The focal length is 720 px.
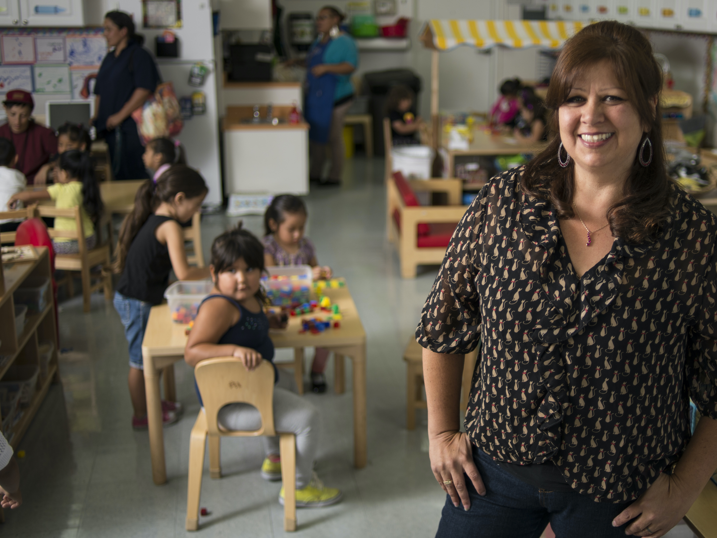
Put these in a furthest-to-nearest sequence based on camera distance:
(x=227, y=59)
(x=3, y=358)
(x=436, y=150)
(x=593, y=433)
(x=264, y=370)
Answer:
(x=227, y=59), (x=436, y=150), (x=3, y=358), (x=264, y=370), (x=593, y=433)

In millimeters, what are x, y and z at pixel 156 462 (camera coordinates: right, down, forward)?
(-775, 742, 2773)

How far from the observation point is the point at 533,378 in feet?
4.32

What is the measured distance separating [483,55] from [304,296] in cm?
775

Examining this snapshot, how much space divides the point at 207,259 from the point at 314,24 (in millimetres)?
4830

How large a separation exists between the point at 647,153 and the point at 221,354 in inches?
61.1

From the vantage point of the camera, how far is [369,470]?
9.53ft

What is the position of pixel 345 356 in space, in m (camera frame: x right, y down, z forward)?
(-0.06, 0.44, 3.60)

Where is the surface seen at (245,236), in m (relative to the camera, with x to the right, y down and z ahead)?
(-0.40, -0.12, 2.58)

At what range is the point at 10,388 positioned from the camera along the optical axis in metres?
3.10

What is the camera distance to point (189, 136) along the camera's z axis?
6.57 metres

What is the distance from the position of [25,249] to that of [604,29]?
9.27ft

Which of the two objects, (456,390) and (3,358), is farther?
(3,358)

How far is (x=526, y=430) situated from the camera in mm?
1338

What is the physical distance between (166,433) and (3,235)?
53.7 inches

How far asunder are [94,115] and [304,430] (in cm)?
436

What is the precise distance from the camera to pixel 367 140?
9.33 meters

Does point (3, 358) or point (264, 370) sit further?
point (3, 358)

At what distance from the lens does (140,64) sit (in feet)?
19.1

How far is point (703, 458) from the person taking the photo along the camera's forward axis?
1362 mm

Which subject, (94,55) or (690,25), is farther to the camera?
(94,55)

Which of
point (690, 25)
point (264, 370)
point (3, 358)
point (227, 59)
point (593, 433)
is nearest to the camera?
point (593, 433)

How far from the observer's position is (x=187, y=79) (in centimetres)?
640
